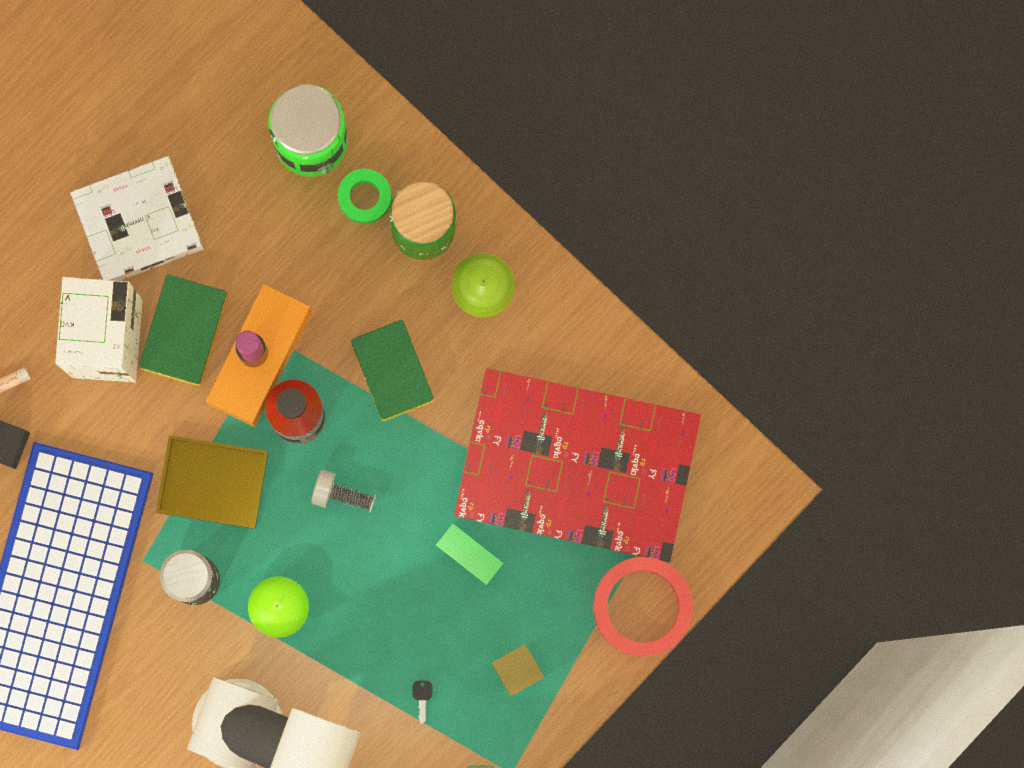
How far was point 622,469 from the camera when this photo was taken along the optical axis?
11.494 ft

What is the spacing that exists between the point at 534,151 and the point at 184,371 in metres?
1.065

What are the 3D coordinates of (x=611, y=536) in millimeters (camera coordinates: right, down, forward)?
(105, 161, 3497)

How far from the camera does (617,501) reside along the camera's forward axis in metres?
3.500

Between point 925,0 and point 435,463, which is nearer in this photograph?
point 435,463

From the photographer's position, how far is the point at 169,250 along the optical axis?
3.504 m

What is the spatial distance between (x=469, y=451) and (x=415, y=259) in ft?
0.708

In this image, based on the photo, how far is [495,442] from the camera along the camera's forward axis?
3.503 metres

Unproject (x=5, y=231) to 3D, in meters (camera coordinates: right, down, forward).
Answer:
(-0.540, -0.163, 3.534)

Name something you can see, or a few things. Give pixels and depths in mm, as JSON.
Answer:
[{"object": "jar", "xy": [308, 130], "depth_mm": 3407}, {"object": "sponge", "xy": [183, 330], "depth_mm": 3500}]

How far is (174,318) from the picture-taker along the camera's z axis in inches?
137.85

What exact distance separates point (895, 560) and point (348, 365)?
1141 mm

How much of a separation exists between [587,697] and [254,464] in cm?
43.0

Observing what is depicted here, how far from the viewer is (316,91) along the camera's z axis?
11.192 ft

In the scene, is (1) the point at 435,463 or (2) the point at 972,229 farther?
(2) the point at 972,229

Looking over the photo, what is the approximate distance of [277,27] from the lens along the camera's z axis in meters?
3.560

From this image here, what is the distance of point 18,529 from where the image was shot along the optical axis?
11.442 feet
